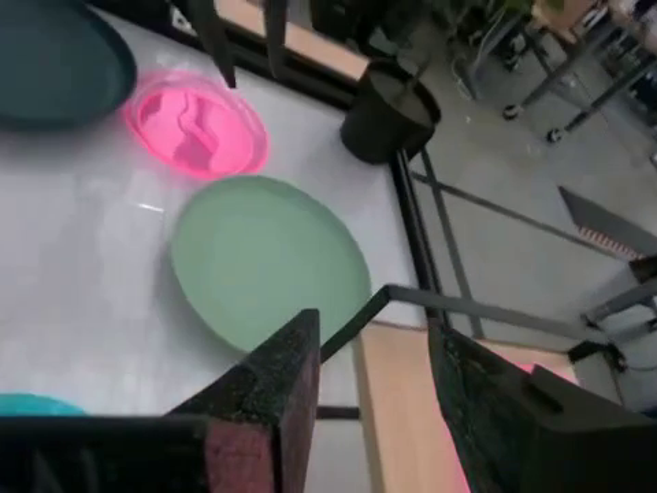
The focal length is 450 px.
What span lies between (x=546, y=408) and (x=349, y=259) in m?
0.40

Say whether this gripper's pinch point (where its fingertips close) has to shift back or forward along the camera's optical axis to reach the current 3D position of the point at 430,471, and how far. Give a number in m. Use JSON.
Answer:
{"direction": "forward", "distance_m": 0.113}

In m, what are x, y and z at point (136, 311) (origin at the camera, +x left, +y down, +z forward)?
(0.149, 0.050, 0.341)

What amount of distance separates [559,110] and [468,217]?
2.42 meters

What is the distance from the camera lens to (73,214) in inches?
14.07

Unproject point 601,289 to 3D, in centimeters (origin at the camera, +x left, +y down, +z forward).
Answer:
(-170.4, 26.9, 275.9)

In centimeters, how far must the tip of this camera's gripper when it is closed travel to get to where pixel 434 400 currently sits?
16.2

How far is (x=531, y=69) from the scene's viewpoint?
173.18 inches

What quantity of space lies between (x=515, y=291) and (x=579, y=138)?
275.9 cm

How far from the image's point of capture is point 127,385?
0.31 m

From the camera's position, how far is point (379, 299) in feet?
0.77

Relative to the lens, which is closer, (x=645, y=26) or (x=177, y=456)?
(x=177, y=456)

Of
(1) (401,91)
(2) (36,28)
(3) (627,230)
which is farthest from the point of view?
(3) (627,230)

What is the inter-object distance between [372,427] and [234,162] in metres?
0.34

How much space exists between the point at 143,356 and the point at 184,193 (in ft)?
0.55

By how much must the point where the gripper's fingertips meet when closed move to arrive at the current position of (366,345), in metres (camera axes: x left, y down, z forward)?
(-0.011, 0.036, 0.136)

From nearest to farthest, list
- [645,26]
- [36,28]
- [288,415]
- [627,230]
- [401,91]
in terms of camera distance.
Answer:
[288,415] → [36,28] → [401,91] → [645,26] → [627,230]

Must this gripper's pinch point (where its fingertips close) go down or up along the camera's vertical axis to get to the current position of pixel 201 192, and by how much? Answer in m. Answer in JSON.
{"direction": "up", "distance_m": 0.068}

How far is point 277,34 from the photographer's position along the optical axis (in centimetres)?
22.7

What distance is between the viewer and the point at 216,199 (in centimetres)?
41.7

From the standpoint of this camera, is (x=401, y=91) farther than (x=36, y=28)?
Yes

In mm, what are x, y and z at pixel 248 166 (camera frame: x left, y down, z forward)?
(88, -88, 485)

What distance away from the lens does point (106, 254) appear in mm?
353

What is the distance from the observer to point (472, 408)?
0.08 m

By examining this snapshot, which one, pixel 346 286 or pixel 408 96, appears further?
pixel 408 96

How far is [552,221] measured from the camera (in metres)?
2.90

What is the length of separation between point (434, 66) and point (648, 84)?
342.4 cm
